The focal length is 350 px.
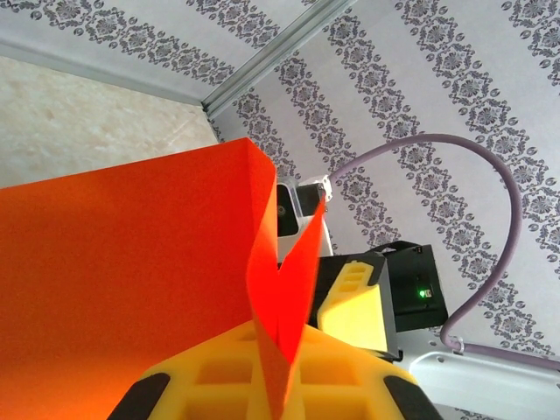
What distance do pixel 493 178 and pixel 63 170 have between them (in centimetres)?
68.4

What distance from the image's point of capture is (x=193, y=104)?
795mm

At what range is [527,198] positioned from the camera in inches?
23.31

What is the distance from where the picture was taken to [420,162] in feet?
2.19

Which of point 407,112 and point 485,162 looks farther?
point 407,112

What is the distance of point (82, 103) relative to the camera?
505mm

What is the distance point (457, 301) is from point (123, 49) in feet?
2.50

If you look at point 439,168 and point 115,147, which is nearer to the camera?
point 115,147

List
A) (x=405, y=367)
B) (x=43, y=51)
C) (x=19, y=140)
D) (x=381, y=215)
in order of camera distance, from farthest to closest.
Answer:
(x=381, y=215) > (x=43, y=51) > (x=19, y=140) > (x=405, y=367)

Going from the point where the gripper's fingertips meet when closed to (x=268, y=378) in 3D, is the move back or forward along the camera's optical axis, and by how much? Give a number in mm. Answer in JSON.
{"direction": "back", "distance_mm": 32}

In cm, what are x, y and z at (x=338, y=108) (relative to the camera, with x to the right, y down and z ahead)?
(13.6, -22.4, 73.3)

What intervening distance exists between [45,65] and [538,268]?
85.4 centimetres

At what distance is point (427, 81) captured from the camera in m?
0.65

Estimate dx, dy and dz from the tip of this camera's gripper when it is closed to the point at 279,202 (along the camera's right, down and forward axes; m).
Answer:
(0.003, -0.042, 0.162)

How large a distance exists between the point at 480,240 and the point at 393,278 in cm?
43.7

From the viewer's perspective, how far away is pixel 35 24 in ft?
1.53

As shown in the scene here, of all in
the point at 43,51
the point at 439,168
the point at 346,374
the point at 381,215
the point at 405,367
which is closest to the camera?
the point at 346,374

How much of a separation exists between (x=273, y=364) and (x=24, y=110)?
0.50 m

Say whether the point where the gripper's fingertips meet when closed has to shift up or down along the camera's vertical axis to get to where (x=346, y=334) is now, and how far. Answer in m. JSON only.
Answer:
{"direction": "down", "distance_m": 0.026}

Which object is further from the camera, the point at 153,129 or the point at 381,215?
the point at 381,215

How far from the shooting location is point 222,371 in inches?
2.84

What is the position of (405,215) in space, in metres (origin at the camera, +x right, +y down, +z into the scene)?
(0.264, 0.005, 0.691)

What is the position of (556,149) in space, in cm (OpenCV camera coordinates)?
(47.0, -10.6, 56.5)

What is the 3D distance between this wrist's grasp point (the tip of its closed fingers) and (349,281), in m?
0.11

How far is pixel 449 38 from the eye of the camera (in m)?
0.62

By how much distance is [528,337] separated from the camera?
611mm

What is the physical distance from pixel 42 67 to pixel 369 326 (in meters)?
0.55
